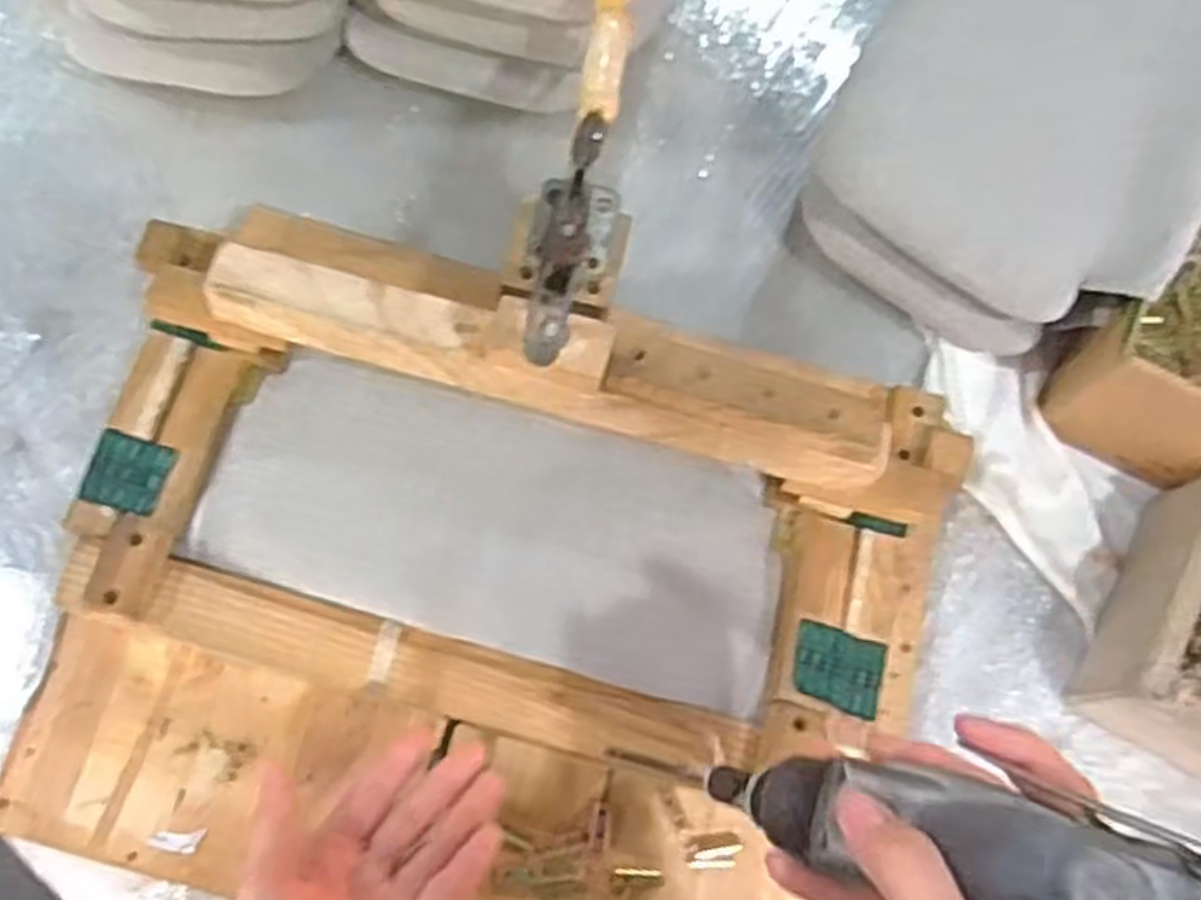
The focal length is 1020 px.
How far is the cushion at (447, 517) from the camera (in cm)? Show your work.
Edge pixels: (223, 449), (772, 606)
Actual size ≈ 34.6 cm
Apparent size = sqrt((772 - 223)^2 + (606 - 449)^2) = 571 px
Distance = focal length * actual size / apparent size = 1020 * 34.6 / 571 = 61.8 cm
